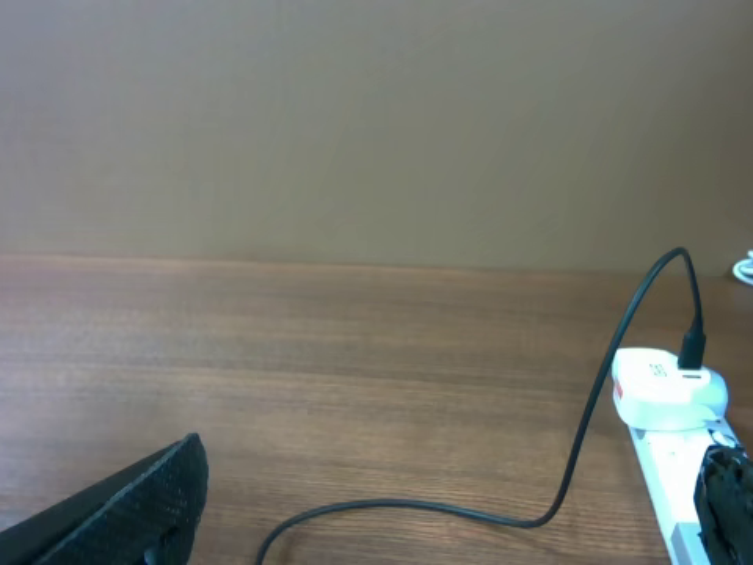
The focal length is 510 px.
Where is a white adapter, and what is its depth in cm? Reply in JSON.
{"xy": [669, 397], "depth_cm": 33.0}
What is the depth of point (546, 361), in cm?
45.7
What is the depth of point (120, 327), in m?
0.504
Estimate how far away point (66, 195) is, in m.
0.634
